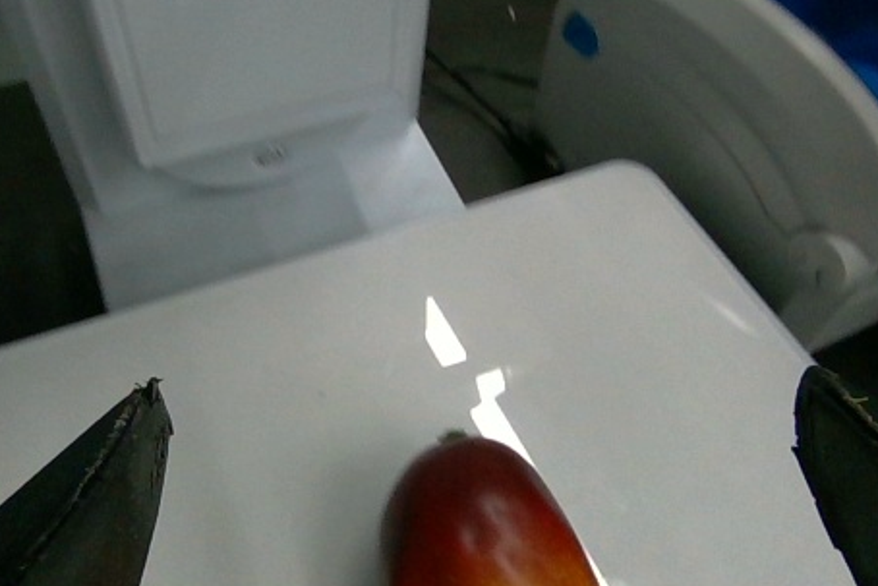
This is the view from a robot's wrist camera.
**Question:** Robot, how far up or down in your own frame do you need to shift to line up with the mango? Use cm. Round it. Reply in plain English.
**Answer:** Aligning the fingers with the mango, as seen in the wrist camera, takes a vertical move of 12 centimetres down.

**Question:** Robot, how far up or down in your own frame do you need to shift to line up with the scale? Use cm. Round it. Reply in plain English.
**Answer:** Aligning the fingers with the scale, as seen in the wrist camera, takes a vertical move of 16 centimetres down.

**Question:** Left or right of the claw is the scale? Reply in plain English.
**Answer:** Horizontally, the scale is offset from the gripper to the left.

